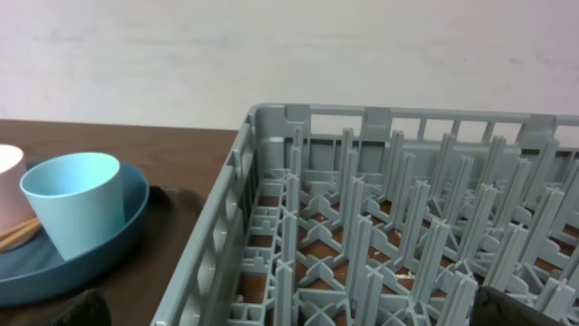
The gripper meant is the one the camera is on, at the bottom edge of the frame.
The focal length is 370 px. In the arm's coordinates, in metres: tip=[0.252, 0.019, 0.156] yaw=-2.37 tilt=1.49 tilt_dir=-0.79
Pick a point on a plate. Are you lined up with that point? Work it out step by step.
Plate: at (26, 276)
Where the gripper would land, going straight down: below the picture
Error right in the picture ≈ -0.189 m
Error up in the picture ≈ 0.135 m
Picture right, in the arm's axes = (cos(yaw), sin(yaw)) = (cos(-2.37), sin(-2.37)) = (-0.717, -0.697)
Picture up, in the arm's axes = (-sin(yaw), cos(yaw)) = (0.697, -0.717)
Move = error right × picture right + error up × picture up = -0.189 × (-0.717, -0.697) + 0.135 × (0.697, -0.717) = (0.230, 0.035) m
Goal = tip + move = (0.252, 0.019) + (0.230, 0.035) = (0.482, 0.054) m
Distance to move = √(0.230² + 0.035²) = 0.233 m
Lined up (within 0.02 m)? 0.233 ≥ 0.02, so no
